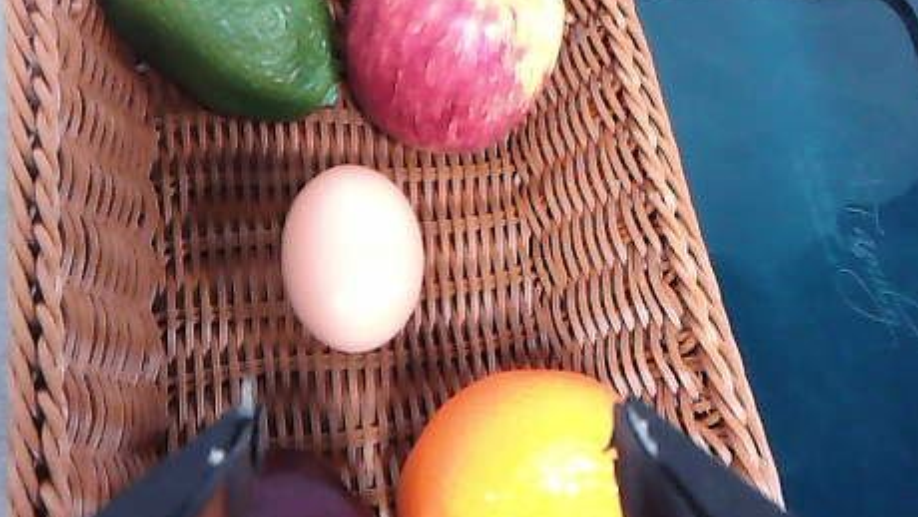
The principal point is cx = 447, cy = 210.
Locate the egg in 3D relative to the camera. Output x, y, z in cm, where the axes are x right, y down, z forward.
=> [-2.8, 1.2, 26.5]
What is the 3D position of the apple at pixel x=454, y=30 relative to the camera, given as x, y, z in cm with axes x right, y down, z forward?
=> [0.2, -5.3, 26.9]
